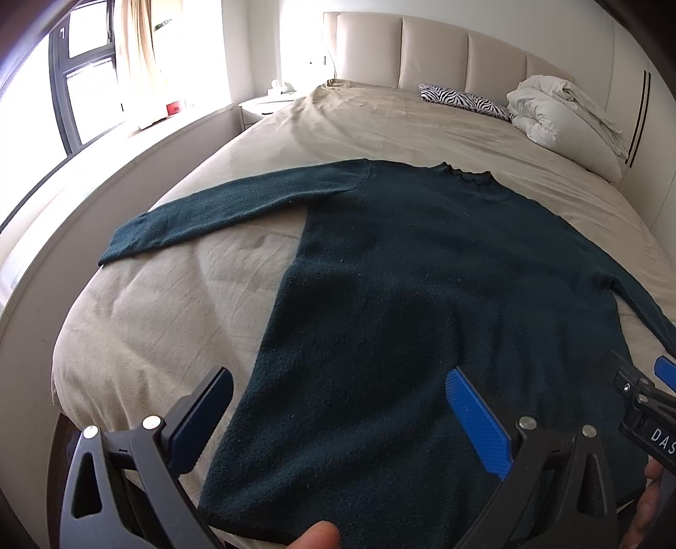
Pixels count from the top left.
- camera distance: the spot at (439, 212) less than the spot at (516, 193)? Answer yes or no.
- yes
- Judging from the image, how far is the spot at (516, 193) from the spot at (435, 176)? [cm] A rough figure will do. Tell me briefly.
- Somewhere around 17 cm.
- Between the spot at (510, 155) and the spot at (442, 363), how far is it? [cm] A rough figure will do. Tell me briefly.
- Around 72 cm.
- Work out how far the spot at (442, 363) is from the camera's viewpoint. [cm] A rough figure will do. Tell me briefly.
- The camera is 19 cm from the spot at (442, 363).
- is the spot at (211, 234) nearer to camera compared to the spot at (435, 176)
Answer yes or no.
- yes
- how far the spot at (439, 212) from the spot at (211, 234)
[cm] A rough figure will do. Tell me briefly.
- approx 28 cm
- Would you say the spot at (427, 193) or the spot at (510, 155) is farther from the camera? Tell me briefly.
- It would be the spot at (510, 155).
